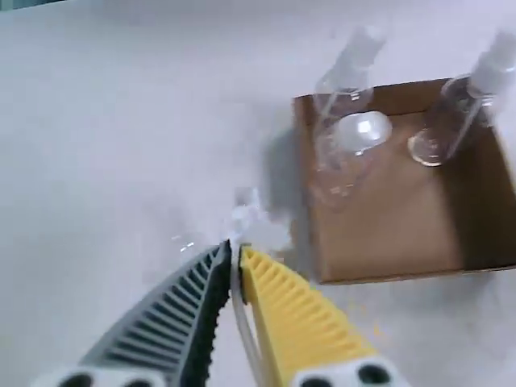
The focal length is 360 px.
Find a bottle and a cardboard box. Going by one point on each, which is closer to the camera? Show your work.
Bottle: pixel (468, 104), depth ≈ 23.4 cm
Cardboard box: pixel (418, 221), depth ≈ 30.7 cm
Depths: 23.4 < 30.7
Closer to the camera: bottle
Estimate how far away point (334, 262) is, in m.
0.302
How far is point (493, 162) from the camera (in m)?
0.263
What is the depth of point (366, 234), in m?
0.306
